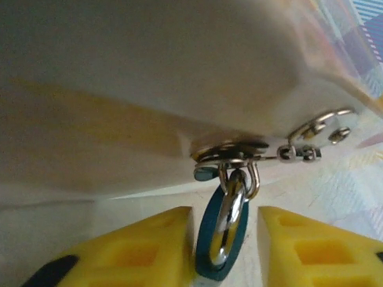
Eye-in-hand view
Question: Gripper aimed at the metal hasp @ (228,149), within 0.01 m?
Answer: no

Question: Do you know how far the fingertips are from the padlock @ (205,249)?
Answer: My estimate: 17 mm.

